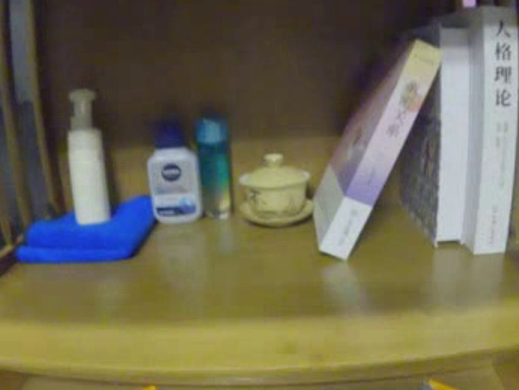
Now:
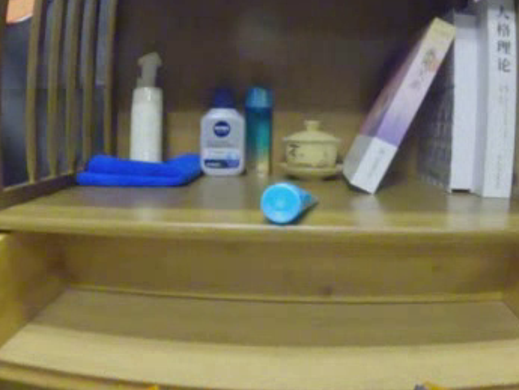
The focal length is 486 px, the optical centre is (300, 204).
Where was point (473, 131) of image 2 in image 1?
[463, 176]
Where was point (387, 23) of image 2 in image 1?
[359, 24]
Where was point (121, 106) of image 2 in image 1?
[57, 146]
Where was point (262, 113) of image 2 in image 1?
[217, 147]
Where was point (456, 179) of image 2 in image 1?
[444, 230]
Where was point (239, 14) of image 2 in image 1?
[180, 26]
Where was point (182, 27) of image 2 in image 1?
[116, 46]
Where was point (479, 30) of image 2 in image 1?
[472, 51]
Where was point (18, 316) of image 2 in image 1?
out of view
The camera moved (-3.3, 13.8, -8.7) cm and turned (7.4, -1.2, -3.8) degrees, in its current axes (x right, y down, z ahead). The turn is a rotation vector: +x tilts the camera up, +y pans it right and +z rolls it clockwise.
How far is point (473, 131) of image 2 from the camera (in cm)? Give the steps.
Match in image 1: (463, 176)
Lens distortion: too large to triangulate
Estimated depth ≈ 54.6 cm
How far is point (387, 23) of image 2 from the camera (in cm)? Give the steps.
Match in image 1: (359, 24)
Lens distortion: too large to triangulate
Estimated depth ≈ 67.9 cm
